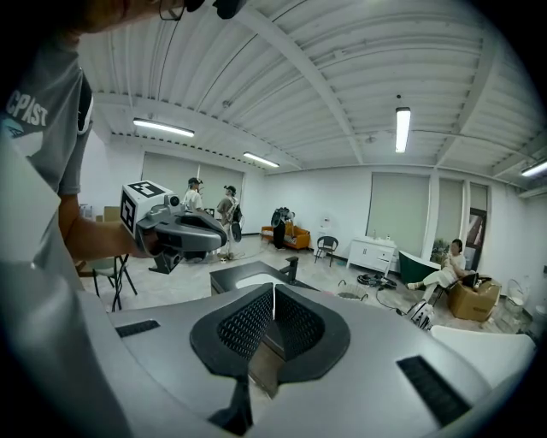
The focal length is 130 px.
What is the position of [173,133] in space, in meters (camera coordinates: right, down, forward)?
(-2.441, -2.098, 2.334)

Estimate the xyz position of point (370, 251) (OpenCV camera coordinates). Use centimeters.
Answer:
(219.3, 72.5, 246.2)

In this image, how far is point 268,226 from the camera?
5.163m

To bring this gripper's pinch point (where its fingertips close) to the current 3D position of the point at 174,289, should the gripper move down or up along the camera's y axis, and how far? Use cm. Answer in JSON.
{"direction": "down", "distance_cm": 91.7}

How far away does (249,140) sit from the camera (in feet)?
8.390

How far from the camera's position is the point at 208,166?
3.846 metres

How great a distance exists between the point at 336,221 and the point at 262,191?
3.162 meters

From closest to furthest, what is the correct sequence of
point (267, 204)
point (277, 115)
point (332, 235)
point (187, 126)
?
point (277, 115) → point (187, 126) → point (332, 235) → point (267, 204)

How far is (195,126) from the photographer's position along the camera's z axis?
2136mm

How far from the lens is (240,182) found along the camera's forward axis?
4.712 m

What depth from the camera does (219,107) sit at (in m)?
1.653

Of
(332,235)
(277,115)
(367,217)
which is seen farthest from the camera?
(332,235)

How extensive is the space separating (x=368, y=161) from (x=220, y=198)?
460.1 cm

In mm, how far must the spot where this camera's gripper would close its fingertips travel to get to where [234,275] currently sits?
845

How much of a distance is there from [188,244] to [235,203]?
103.67 inches

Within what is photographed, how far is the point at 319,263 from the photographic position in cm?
300.5

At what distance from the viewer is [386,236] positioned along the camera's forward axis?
2639 millimetres

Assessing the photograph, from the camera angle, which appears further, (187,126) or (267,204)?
(267,204)

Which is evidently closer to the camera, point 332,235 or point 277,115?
point 277,115

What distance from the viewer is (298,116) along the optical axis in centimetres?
182.7

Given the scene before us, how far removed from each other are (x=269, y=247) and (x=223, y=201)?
6.667 ft

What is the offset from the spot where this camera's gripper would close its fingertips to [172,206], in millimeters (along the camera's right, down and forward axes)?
(-172, -76, 88)

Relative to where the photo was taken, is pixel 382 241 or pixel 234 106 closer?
pixel 234 106

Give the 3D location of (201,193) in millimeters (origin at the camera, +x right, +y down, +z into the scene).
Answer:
(-2315, -838, 3811)

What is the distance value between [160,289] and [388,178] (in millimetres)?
5122

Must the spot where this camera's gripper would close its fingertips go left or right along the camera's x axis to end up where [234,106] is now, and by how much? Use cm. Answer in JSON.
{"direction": "left", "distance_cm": 61.6}

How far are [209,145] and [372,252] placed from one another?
4994 millimetres
